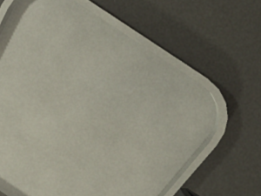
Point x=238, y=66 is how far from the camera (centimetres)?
Around 25.8cm.
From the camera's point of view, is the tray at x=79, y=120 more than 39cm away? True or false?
false
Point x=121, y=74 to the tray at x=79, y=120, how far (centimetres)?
It's about 5.5cm.
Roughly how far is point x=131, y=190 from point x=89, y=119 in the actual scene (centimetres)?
Just about 7.6cm.
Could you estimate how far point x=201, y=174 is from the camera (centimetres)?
I'd say 27.7cm.
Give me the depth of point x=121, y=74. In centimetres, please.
25.9cm.
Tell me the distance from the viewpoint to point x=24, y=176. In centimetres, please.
28.2cm from the camera.
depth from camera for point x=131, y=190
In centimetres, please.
27.9cm or so.
